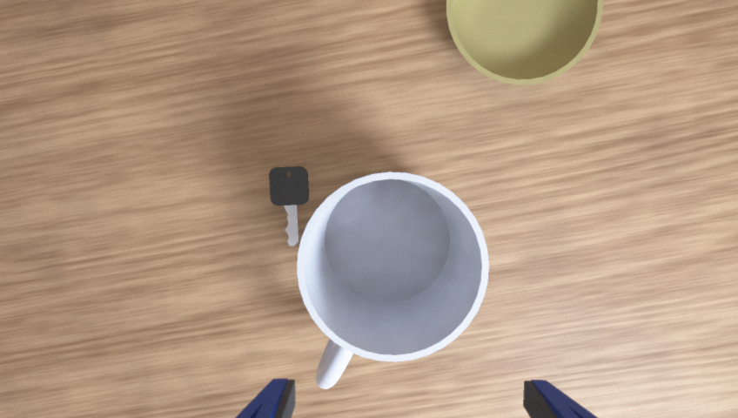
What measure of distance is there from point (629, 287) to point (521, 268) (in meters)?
0.071

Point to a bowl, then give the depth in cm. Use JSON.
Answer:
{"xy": [523, 36], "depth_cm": 26.9}

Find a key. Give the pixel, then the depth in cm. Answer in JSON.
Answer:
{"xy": [290, 195], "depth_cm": 27.9}

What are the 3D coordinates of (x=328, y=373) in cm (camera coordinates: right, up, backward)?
(-2.0, -7.9, -21.2)

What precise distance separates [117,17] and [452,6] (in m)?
0.208

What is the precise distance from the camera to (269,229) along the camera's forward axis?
0.932 feet

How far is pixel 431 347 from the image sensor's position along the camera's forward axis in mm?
199

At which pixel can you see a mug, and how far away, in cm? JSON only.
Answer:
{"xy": [390, 270], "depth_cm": 28.1}

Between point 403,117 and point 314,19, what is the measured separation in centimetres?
8.2

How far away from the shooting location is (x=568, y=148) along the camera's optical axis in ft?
0.912

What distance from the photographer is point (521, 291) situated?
0.285m

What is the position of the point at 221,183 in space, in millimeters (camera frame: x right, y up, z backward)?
(-95, 16, -282)

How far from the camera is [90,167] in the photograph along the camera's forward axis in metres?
0.282

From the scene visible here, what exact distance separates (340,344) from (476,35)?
7.79 inches

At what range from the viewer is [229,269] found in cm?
28.6

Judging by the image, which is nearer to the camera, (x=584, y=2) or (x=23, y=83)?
(x=584, y=2)

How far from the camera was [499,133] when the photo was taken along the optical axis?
27.8 centimetres

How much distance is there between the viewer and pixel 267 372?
11.45 inches

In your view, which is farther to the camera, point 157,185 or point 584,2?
point 157,185
